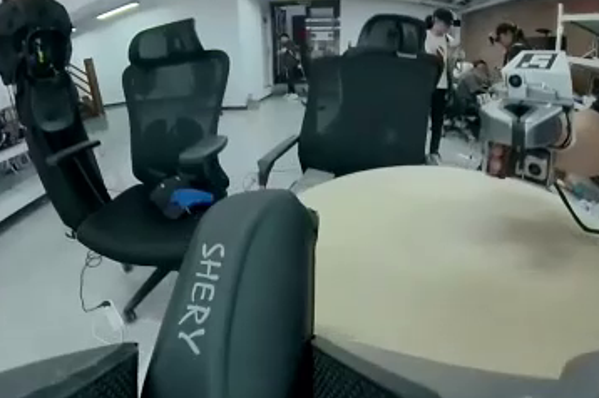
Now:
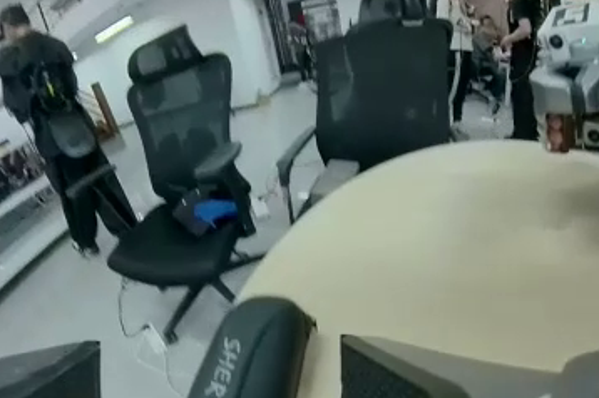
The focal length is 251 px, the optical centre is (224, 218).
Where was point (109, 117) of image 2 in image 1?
[96, 96]
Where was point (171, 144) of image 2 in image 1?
[158, 129]
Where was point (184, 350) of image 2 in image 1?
[142, 329]
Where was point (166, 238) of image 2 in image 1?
[140, 217]
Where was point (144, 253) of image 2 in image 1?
[115, 230]
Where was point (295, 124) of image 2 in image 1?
[279, 131]
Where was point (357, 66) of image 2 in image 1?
[348, 86]
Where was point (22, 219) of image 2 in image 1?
out of view
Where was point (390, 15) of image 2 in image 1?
[388, 45]
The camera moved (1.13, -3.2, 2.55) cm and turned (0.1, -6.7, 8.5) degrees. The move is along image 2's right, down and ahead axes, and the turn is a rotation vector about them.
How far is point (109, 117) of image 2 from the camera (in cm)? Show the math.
In image 1: (96, 96)
Lens distortion: too large to triangulate
Depth by eye ~ 526.3 cm
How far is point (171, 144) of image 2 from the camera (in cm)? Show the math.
In image 1: (158, 129)
Lens distortion: small
With the camera's turn undone = (158, 129) rotated by (-0.1, 6.7, -8.5) degrees = (177, 140)
Shift in x = 177 - 171 = 6 px, too small to triangulate
Depth by eye ~ 108.1 cm
